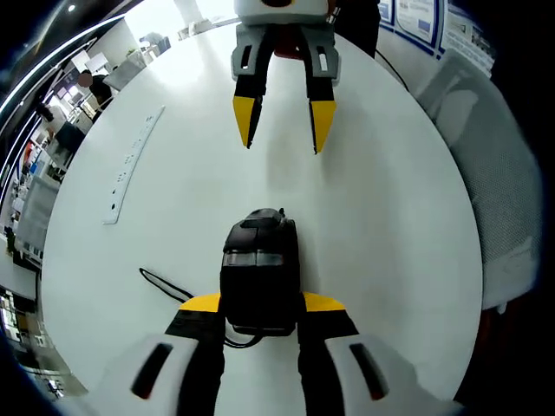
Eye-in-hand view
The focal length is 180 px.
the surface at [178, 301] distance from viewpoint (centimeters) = 16.2
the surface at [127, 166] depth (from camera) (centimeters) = 26.3
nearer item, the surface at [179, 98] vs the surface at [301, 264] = surface at [301, 264]
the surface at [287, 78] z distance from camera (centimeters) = 29.6
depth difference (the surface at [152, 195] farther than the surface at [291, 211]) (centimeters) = 3.7
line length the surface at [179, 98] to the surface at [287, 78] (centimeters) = 25.3
